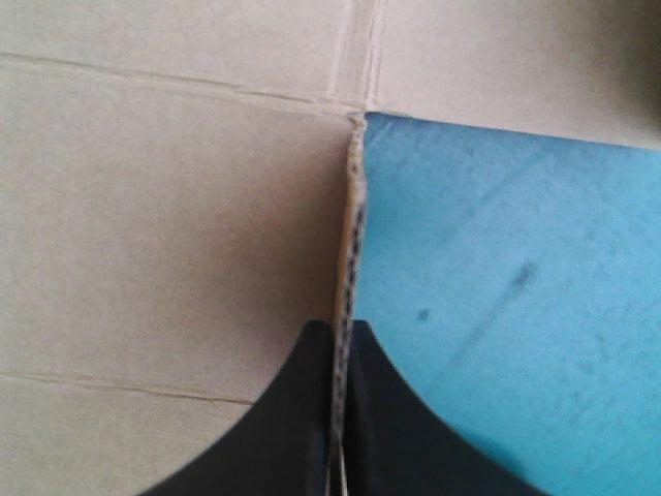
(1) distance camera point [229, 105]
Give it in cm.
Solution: Around 16.4 cm.
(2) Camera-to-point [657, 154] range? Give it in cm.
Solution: Maybe 17.4 cm.
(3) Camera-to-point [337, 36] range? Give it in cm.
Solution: The camera is 16.0 cm from point [337, 36].
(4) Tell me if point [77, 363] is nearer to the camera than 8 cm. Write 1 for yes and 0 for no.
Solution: 0
